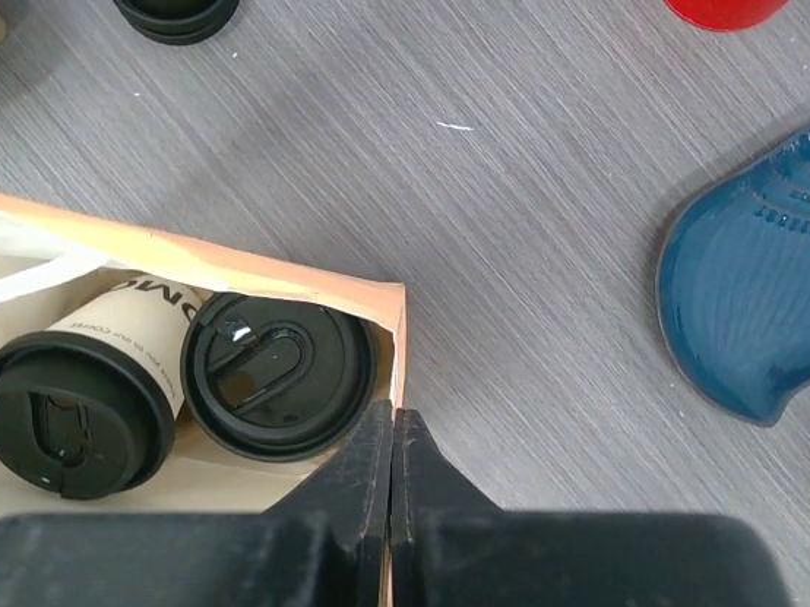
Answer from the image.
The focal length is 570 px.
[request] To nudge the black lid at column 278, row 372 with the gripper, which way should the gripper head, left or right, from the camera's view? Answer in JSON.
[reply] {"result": "left"}
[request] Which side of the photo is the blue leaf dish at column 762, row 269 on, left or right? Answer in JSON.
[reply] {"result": "right"}
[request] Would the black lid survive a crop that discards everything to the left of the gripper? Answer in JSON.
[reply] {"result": "no"}
